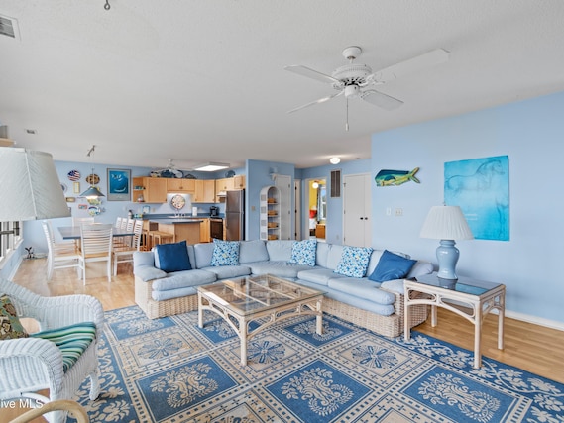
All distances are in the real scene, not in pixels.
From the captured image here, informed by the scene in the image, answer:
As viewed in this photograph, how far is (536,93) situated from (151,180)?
28.0ft

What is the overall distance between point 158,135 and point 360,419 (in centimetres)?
471

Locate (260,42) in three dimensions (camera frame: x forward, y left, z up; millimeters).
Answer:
(2105, 163, 1237)

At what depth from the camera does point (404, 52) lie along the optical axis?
230cm

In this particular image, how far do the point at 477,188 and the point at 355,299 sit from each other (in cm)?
215

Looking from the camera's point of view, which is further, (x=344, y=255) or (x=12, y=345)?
(x=344, y=255)

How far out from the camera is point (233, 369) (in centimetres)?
231

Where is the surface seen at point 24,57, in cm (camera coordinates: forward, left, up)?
(224, 208, 124)

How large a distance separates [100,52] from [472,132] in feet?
13.7

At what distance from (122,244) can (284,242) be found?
3.70 meters

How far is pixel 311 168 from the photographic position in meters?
9.30

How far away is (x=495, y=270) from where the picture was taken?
3645 millimetres

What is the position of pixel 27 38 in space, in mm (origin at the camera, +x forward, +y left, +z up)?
(1970, 1809, 1230)

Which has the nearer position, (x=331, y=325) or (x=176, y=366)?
(x=176, y=366)

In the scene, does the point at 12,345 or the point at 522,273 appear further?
the point at 522,273

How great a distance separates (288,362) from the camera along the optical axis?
95.4 inches

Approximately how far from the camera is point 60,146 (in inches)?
218

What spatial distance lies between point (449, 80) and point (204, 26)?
7.59ft

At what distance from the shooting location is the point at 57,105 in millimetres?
3309

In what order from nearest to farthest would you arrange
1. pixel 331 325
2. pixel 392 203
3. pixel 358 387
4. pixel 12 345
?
1. pixel 12 345
2. pixel 358 387
3. pixel 331 325
4. pixel 392 203

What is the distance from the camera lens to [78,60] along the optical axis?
229 centimetres

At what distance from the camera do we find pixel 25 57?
7.35 feet

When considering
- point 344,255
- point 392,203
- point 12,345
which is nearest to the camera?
point 12,345
